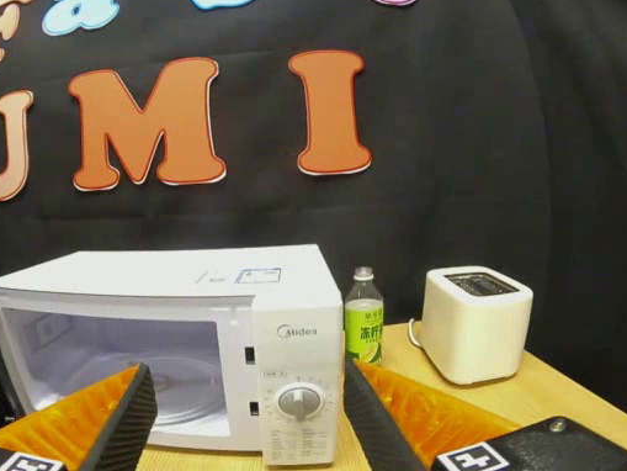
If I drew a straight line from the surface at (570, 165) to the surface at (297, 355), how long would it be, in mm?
897 millimetres

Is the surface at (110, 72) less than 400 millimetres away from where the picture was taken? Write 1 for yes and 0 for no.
0

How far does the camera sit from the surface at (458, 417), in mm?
108 millimetres

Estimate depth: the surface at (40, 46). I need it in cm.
72.4 centimetres

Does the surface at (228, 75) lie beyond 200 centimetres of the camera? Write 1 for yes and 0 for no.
0

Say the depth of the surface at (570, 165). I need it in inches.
33.1 inches

